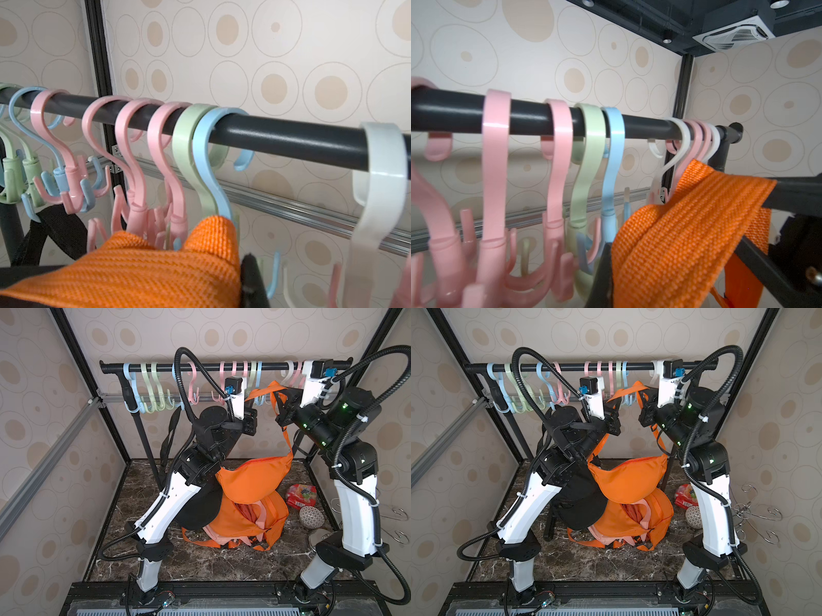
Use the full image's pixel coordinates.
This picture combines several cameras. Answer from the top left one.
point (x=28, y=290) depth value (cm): 11.2
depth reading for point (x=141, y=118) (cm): 17.5
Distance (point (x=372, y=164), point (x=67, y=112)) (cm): 22.9
